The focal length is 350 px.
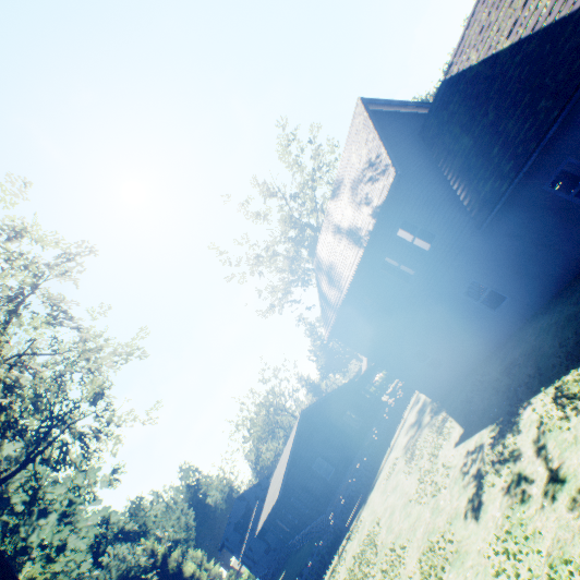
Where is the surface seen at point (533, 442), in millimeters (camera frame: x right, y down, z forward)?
(5724, 3572, 7888)

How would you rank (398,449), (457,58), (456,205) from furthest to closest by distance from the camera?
(398,449)
(457,58)
(456,205)

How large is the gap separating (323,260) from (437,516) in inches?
610

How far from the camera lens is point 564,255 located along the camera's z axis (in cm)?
1139

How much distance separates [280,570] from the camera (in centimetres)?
3910

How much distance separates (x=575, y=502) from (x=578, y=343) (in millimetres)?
4529

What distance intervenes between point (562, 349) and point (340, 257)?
36.9ft

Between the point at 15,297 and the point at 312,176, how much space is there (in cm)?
2663

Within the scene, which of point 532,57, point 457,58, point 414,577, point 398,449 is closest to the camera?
point 414,577

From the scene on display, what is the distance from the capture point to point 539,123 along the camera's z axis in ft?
33.0

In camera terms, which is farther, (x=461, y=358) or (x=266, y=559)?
(x=266, y=559)

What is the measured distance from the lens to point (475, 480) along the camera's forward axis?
9325mm

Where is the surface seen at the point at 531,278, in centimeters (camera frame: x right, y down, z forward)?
(870, -39, 1238)

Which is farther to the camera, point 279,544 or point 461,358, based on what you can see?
point 279,544

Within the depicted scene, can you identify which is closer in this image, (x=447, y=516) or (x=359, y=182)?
(x=447, y=516)

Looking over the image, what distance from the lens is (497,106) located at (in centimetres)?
1175

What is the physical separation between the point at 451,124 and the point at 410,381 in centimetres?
1263

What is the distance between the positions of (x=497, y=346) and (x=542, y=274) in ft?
12.9

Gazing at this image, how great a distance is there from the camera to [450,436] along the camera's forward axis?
13321mm

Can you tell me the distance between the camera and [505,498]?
756 centimetres

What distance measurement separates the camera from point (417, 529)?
10973 mm

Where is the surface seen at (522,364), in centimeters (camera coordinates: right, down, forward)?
(762, 246, 1113)

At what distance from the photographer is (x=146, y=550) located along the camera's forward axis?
137 ft
